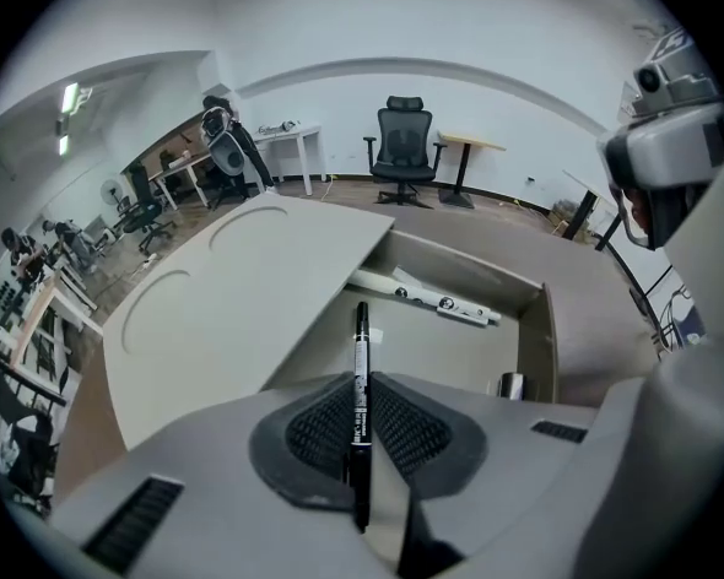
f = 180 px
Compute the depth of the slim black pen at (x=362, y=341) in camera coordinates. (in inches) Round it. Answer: about 5in
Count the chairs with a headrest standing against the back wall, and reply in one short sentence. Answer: There is one chair with a headrest against the back wall.
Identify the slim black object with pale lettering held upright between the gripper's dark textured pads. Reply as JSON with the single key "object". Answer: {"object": "black pen or marker"}
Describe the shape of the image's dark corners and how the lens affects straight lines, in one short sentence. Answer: The corners are dark and rounded, and the wide-angle lens makes straight lines look curved.
